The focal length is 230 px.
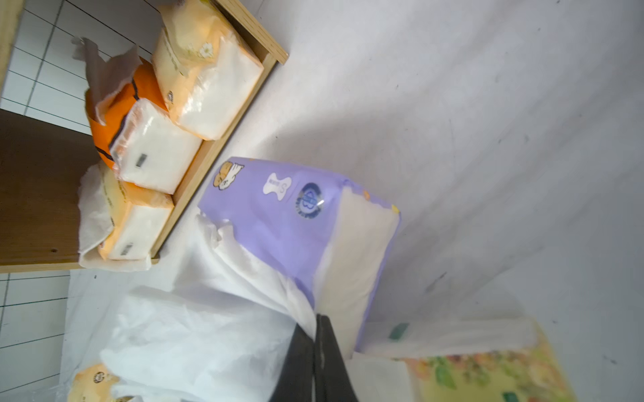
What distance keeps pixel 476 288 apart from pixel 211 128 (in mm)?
248

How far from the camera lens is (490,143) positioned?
0.129 m

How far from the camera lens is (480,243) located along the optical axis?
0.411 feet

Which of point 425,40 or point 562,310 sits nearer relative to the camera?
point 562,310

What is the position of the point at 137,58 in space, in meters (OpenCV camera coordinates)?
(-0.191, -0.143, 0.240)

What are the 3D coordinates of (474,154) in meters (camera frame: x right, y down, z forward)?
(0.094, -0.025, 0.132)

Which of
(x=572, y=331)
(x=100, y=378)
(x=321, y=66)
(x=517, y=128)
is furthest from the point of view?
(x=100, y=378)

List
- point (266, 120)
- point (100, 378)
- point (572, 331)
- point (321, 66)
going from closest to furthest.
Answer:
point (572, 331) → point (321, 66) → point (266, 120) → point (100, 378)

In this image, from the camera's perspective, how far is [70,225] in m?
0.302

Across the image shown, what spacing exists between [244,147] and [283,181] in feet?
0.496

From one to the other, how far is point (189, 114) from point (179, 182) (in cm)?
9.9

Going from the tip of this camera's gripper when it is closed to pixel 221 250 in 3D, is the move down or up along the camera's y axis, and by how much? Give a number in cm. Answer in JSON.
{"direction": "up", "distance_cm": 2.6}

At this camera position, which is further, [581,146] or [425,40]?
[425,40]

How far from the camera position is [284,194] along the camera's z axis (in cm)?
11.7

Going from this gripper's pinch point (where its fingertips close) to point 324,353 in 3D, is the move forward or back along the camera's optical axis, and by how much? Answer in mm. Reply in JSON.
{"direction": "back", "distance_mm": 23}

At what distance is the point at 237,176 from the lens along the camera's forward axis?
152mm

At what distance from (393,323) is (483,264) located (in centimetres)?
6.2

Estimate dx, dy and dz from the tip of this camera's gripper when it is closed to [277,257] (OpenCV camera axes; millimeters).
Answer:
(-19, -26, 13)

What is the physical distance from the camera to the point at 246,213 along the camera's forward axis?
5.16 inches

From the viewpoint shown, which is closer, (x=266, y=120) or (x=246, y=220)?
(x=246, y=220)

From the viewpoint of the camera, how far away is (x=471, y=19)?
0.471 feet

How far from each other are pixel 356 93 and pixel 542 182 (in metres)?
0.128

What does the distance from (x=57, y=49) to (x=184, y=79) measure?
487 mm

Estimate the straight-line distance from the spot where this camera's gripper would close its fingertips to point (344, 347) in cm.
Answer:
2.7

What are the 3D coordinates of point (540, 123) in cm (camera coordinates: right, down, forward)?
(11.9, -3.8, 11.8)

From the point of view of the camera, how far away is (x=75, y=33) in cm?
41.6

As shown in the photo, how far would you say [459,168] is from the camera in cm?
13.6
